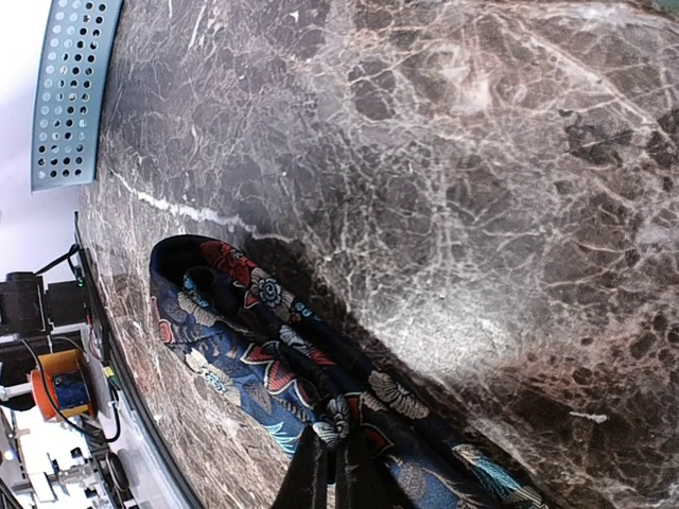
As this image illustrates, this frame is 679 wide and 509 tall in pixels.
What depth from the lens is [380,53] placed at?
3.36 inches

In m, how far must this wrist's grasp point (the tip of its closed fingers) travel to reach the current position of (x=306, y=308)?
0.041

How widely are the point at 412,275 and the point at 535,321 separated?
0.032 meters

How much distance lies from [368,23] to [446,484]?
0.393 feet

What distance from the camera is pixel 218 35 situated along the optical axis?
143 mm

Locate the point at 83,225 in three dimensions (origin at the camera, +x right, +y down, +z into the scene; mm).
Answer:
(-384, -47, 477)

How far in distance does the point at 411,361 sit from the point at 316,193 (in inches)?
2.16

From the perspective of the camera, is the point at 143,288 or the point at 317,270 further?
the point at 143,288

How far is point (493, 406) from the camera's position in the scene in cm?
7.3

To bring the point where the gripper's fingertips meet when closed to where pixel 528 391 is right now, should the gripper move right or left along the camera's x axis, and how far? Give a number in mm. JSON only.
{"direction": "right", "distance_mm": 43}

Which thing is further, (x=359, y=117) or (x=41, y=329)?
(x=41, y=329)

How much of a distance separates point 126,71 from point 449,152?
310 millimetres

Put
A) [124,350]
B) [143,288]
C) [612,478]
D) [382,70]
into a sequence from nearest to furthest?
1. [612,478]
2. [382,70]
3. [143,288]
4. [124,350]

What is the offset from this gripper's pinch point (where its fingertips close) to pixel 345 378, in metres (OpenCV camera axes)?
(0.004, -0.018, 0.002)

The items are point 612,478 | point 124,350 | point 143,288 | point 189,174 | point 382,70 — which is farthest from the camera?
point 124,350

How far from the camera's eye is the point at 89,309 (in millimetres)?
411

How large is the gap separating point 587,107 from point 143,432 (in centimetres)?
41.9

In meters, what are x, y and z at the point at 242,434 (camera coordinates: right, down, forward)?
(-0.042, 0.087, 0.159)

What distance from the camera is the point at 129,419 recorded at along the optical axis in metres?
0.355

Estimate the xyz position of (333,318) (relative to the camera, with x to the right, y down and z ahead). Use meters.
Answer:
(0.001, 0.019, 0.107)

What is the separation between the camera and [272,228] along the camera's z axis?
124 millimetres

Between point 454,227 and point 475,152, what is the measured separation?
1.7cm

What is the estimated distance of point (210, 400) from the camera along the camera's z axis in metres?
0.180

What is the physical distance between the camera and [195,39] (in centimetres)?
15.9

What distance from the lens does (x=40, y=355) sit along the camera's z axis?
0.594 meters

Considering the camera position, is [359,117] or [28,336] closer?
[359,117]

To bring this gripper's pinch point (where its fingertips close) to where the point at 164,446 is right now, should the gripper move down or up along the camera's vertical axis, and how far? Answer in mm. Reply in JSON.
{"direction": "down", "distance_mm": 123}
